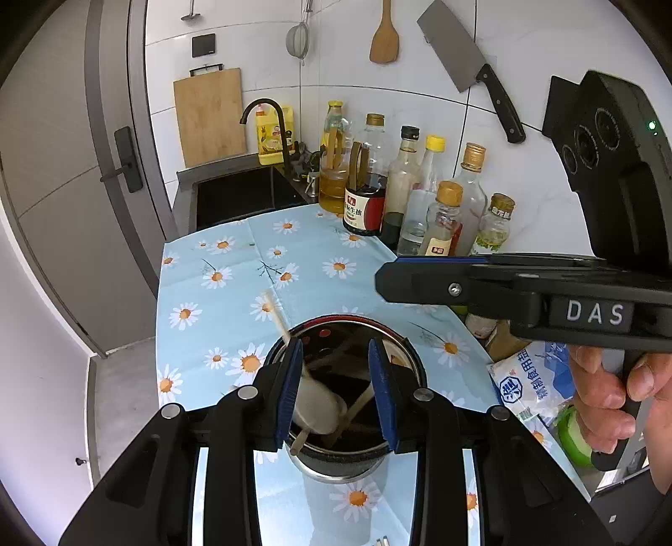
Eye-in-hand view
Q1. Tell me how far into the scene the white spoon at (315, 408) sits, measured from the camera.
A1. 140 millimetres

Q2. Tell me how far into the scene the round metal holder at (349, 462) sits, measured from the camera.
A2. 117 millimetres

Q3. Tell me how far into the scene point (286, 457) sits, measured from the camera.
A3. 241 millimetres

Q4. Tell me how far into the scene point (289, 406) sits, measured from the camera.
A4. 86 millimetres

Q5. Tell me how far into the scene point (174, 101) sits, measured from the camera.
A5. 637 millimetres

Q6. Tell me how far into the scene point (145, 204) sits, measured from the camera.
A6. 842 millimetres

